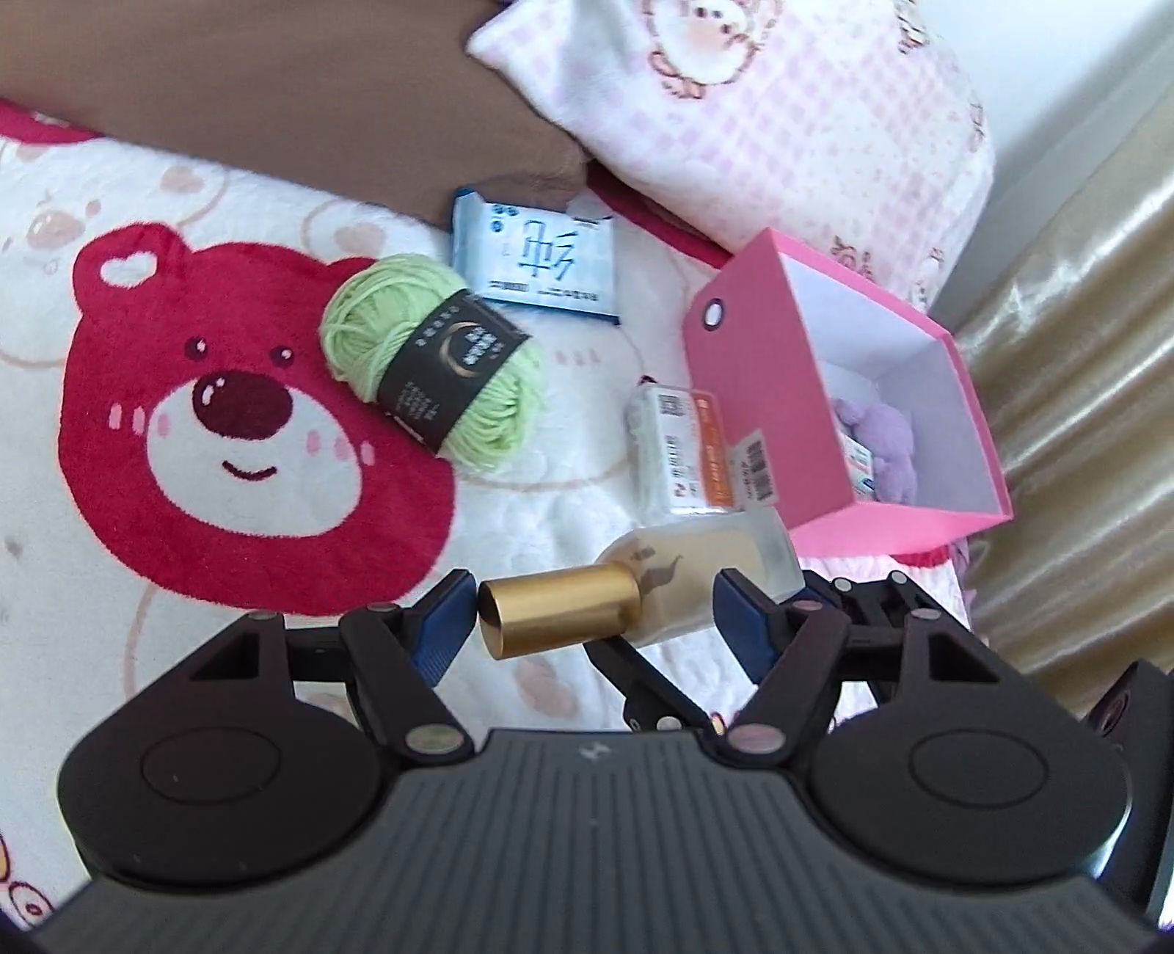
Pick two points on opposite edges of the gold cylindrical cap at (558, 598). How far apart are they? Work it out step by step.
Actual size ≈ 2.1 cm
Endpoints: (554, 571), (565, 645)
Apparent size = √((565 - 554)² + (645 - 571)²) = 75 px
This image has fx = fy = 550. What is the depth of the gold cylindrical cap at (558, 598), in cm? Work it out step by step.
Distance = focal length · actual size / apparent size = 550 · 2.1 / 75 = 15.4 cm
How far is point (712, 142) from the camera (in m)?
0.356
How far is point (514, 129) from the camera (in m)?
0.314
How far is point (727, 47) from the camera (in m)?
0.304
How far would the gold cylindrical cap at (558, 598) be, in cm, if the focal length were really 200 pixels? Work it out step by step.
Distance = focal length · actual size / apparent size = 200 · 2.1 / 75 = 5.6 cm
